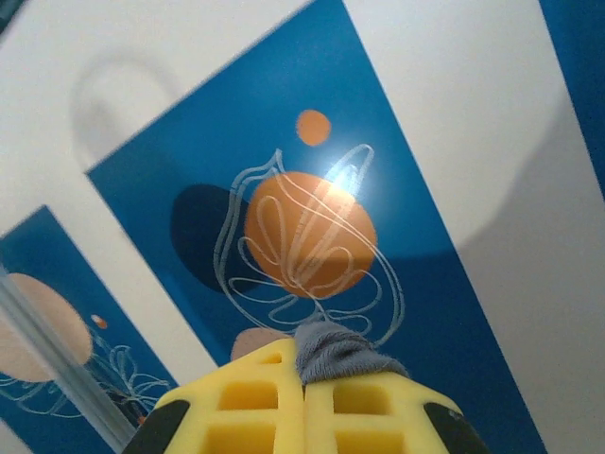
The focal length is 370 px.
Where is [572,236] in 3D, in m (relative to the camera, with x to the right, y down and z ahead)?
(0.239, 0.009, 0.324)

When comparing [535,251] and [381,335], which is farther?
[381,335]

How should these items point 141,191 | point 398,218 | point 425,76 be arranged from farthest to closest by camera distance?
1. point 141,191
2. point 398,218
3. point 425,76

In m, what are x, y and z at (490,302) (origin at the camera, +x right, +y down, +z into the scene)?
(0.195, 0.077, 0.379)

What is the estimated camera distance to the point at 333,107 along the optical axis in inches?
13.85

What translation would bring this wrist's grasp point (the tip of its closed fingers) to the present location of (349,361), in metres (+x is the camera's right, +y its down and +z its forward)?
(0.009, -0.006, -0.018)

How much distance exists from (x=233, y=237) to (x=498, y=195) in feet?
0.982

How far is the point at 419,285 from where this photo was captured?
1.315 feet

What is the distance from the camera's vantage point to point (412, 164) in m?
0.347

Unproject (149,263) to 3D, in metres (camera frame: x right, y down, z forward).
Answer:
(-0.225, 0.054, 0.551)

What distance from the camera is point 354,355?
7.8 centimetres

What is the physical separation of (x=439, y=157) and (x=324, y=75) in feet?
0.424

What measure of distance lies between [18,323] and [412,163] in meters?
0.795

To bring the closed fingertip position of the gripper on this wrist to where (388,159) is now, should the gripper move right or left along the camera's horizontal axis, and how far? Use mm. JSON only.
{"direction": "right", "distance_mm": 83}

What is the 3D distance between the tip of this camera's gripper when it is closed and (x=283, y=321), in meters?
0.418

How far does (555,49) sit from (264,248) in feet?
1.106

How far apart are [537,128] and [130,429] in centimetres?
94.1

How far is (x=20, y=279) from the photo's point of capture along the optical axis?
71.6 centimetres

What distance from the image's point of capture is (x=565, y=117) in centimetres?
28.8

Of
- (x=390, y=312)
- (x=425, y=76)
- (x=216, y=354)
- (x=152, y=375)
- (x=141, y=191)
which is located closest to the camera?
(x=425, y=76)

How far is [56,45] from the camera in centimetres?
44.3

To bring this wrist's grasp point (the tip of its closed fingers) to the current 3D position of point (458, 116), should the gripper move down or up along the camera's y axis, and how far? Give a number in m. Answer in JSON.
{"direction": "up", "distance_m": 0.128}

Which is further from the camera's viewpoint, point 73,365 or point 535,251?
point 73,365

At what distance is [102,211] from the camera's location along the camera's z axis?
53.9 cm

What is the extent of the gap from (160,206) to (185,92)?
0.529ft

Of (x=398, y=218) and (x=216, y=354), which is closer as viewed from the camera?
(x=398, y=218)

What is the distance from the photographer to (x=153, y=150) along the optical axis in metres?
0.456
